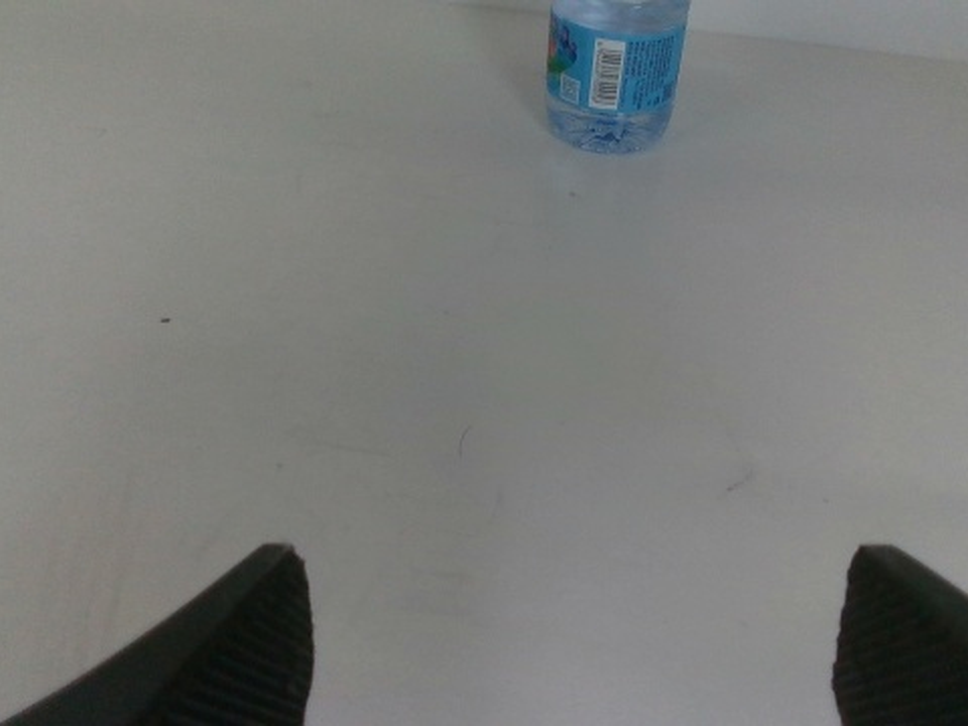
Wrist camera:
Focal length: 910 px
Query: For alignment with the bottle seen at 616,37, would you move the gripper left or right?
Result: Right, as far as I can tell.
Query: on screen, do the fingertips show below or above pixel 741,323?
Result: In the picture, the fingertips are below pixel 741,323.
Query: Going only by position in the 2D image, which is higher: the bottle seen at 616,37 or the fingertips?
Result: The bottle seen at 616,37 is higher in the 2D image.
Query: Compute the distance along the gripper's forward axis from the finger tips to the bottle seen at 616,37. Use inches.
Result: Close to 14.2 inches.
